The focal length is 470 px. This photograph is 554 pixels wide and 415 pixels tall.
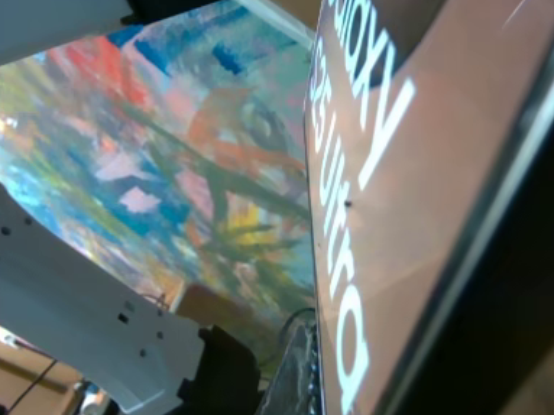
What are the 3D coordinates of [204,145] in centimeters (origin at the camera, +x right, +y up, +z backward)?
(-15.6, 13.8, -104.9)

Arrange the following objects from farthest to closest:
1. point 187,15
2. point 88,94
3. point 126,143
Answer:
1. point 126,143
2. point 88,94
3. point 187,15

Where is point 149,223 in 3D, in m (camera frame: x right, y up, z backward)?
(-0.363, -0.044, -1.406)

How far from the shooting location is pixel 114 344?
33.9cm

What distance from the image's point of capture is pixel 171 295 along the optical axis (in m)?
1.756

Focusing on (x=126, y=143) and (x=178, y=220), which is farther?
(x=178, y=220)

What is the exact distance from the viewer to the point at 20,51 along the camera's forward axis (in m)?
0.187

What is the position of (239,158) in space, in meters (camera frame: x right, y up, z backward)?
(-0.080, 0.109, -1.045)

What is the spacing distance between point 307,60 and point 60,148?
0.768 metres

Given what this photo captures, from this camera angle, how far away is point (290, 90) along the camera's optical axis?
33.38 inches

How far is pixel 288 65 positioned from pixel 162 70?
26.3cm

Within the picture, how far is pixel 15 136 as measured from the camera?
4.191ft

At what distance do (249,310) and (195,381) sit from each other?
1293mm

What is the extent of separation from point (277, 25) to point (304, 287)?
2.745 feet

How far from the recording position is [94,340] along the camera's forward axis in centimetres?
33.4

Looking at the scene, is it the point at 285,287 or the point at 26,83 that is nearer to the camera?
the point at 26,83

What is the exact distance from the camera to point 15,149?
1329mm

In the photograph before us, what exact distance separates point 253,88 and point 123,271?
1.087m

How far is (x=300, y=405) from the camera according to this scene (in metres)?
0.067

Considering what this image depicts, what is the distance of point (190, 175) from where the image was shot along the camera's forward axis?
3.804 feet

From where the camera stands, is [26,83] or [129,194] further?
[129,194]

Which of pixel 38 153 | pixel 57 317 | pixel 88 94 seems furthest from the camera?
pixel 38 153

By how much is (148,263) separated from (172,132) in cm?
69.0
